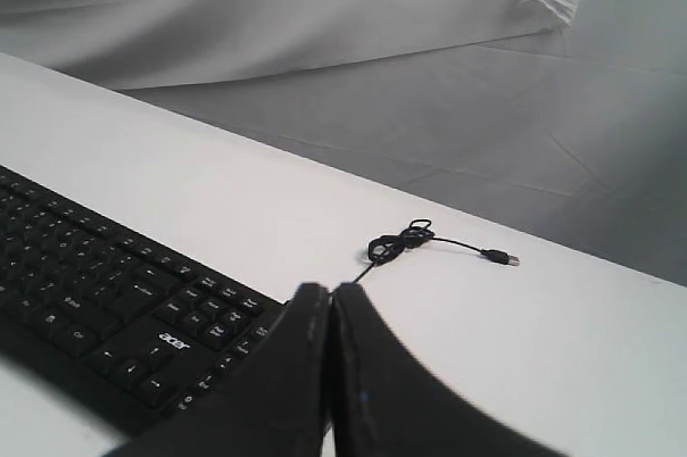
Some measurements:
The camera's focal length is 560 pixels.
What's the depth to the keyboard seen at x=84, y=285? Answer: 0.379 m
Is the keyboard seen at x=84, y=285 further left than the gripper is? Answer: yes
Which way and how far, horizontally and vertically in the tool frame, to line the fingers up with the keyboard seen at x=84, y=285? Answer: left: 0.158 m, down: 0.116 m
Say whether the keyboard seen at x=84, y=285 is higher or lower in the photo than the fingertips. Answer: higher
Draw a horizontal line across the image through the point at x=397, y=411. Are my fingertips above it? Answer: yes
